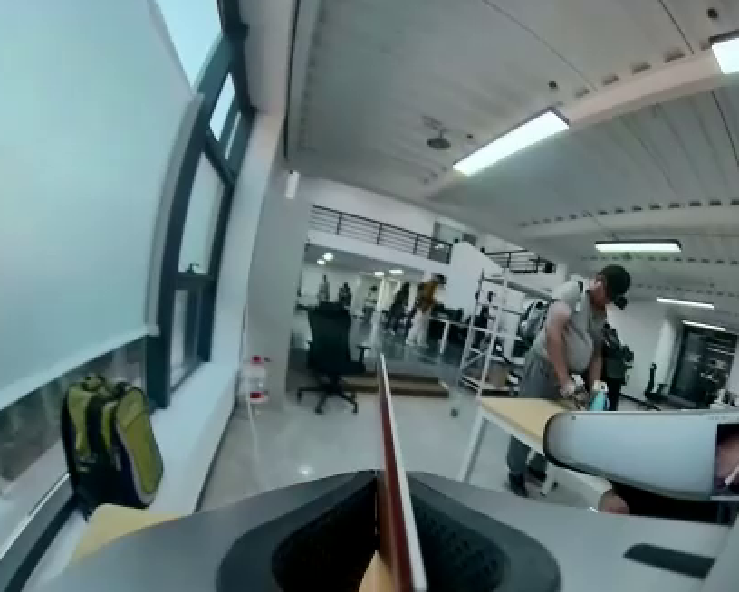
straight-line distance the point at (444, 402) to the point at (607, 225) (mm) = 3186
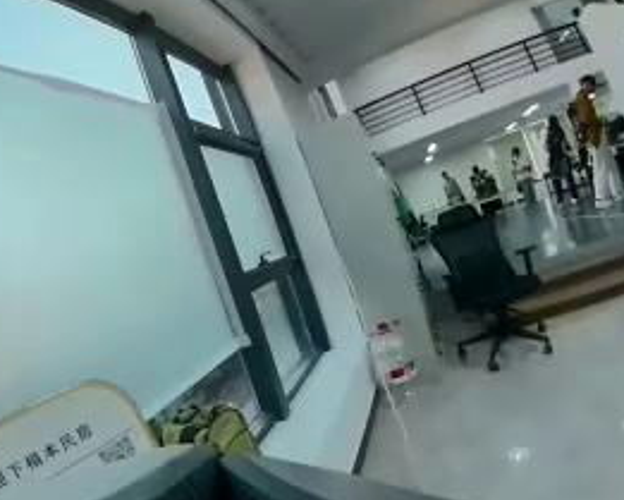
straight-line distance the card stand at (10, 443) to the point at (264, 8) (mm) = 3000
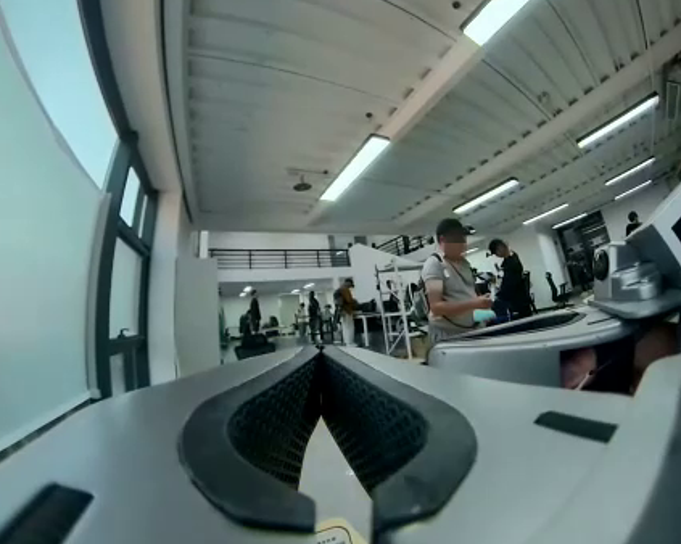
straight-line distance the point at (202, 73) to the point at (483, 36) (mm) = 1869
